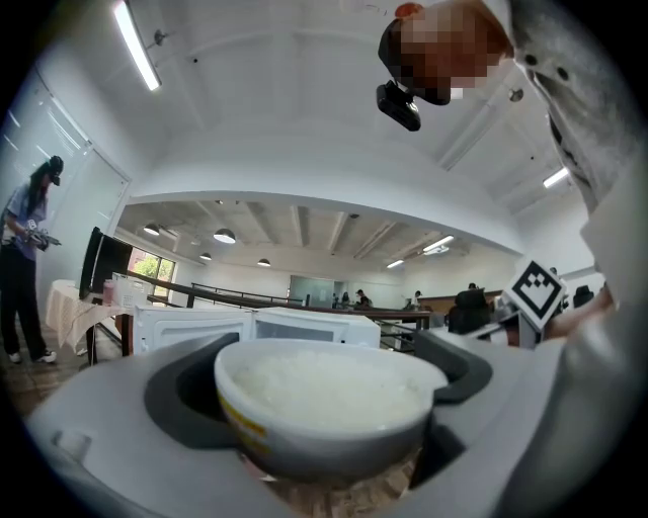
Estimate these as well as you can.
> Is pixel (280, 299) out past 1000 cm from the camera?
No.
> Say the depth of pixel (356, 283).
Approximately 580.6 cm.
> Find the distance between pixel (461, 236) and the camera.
188.6 cm.
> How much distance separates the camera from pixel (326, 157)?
Somewhere near 177.4 cm.
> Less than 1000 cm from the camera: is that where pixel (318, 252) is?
Yes.
